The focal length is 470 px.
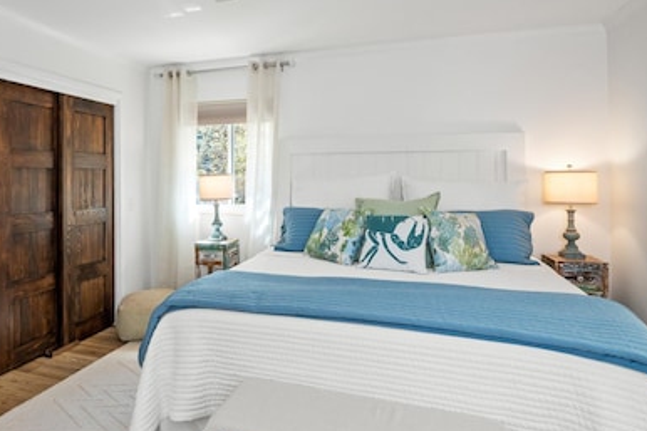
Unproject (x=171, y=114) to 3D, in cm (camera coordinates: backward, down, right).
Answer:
(-431, -98, -148)

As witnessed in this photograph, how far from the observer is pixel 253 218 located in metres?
4.20

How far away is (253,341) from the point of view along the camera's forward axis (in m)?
1.95

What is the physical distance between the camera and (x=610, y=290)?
153 inches

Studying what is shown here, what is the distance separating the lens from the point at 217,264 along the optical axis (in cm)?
404

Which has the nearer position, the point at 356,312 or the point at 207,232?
the point at 356,312

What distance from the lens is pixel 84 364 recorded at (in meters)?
3.15

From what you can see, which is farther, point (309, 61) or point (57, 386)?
point (309, 61)

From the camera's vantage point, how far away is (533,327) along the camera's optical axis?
1.84 metres

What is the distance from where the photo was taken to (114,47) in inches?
145

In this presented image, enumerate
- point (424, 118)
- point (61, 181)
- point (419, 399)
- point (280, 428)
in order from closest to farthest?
point (280, 428)
point (419, 399)
point (61, 181)
point (424, 118)

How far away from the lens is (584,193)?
141 inches

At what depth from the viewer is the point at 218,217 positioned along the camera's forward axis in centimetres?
430

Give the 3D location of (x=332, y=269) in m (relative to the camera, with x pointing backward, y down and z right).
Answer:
(-2.90, 0.32, 0.03)

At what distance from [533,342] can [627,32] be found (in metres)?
2.75

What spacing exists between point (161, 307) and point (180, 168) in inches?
98.4

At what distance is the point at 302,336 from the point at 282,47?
113 inches

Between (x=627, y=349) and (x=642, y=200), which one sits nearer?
(x=627, y=349)

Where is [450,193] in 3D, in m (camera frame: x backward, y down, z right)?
(-3.56, -0.17, 0.87)

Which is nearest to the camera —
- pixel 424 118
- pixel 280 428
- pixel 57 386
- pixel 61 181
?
pixel 280 428

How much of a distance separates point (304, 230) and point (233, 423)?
79.9 inches

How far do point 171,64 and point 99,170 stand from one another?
1.30 meters

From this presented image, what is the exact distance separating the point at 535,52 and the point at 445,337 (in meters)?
2.92
